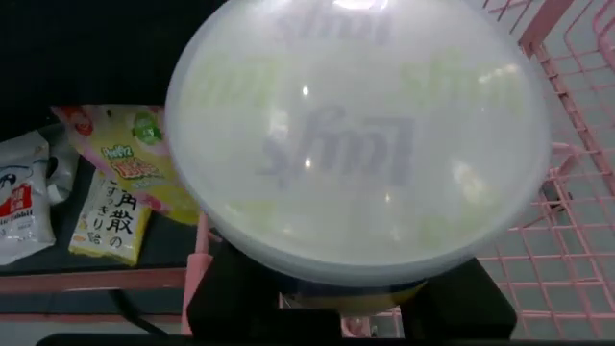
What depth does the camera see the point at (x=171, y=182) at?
roughly 359 millimetres
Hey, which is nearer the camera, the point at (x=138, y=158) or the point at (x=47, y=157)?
the point at (x=138, y=158)
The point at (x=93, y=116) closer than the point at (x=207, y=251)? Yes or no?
no
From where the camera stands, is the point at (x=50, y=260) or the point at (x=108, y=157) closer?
the point at (x=108, y=157)
